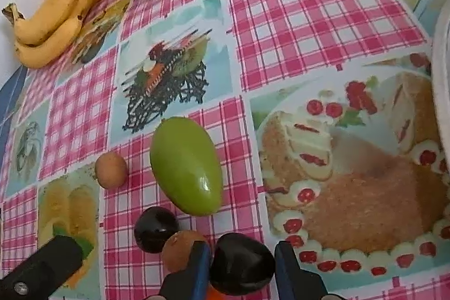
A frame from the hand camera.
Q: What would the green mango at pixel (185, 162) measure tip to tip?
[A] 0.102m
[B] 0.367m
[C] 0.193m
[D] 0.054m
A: D
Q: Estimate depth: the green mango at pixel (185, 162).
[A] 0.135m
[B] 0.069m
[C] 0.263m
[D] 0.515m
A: A
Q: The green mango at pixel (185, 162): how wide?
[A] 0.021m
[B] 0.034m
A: B
